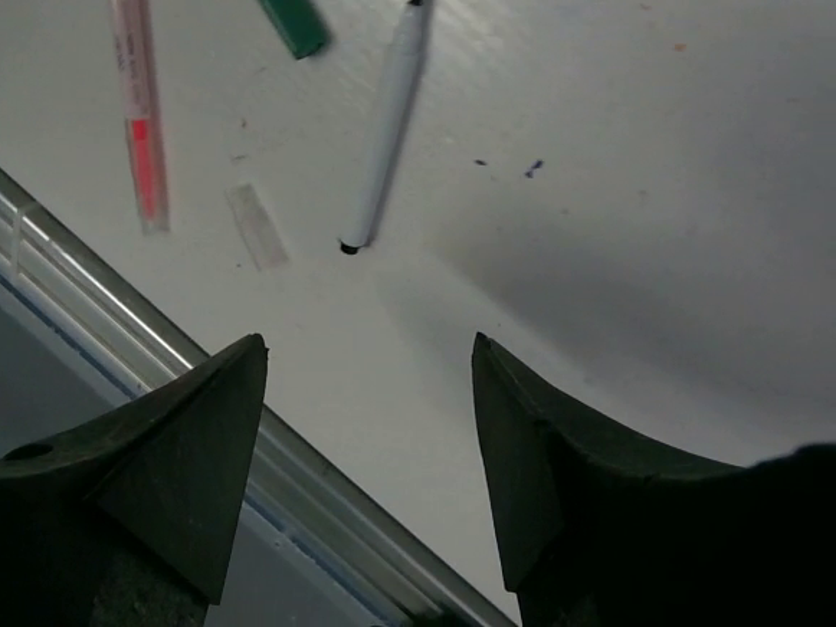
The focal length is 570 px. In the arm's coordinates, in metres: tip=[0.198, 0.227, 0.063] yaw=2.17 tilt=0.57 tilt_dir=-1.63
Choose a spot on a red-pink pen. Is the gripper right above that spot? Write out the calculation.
Red-pink pen: at (134, 72)
Where the gripper would land: (444, 261)
Gap right in the picture ≈ -0.120 m
Gap up in the picture ≈ 0.053 m
Picture right, in the arm's axes = (cos(yaw), sin(yaw)) = (cos(2.17), sin(2.17)) = (-0.564, 0.826)
Picture up, in the arm's axes = (-sin(yaw), cos(yaw)) = (-0.826, -0.564)
Move = gap right × picture right + gap up × picture up = -0.120 × (-0.564, 0.826) + 0.053 × (-0.826, -0.564) = (0.024, -0.129) m
Target = tip + move = (0.198, 0.227) + (0.024, -0.129) = (0.222, 0.098) m
Length of the move = √(0.024² + (-0.129)²) = 0.131 m
Lined up (within 0.02 m)? 0.131 ≥ 0.02, so no
